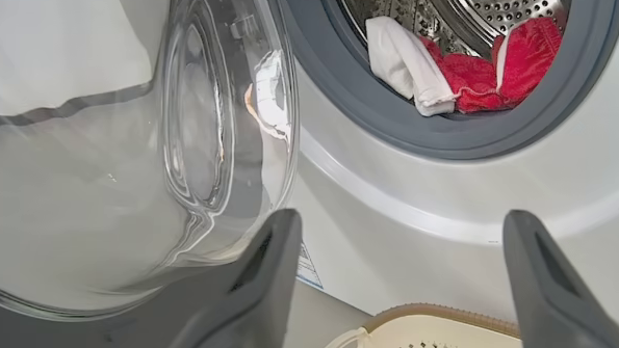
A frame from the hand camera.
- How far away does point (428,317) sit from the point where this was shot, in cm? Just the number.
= 52.1
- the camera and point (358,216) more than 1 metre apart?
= no
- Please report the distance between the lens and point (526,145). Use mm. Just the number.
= 388
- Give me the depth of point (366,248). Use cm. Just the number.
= 60.3
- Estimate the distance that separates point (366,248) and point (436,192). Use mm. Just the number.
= 144
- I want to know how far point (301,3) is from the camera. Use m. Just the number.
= 0.502
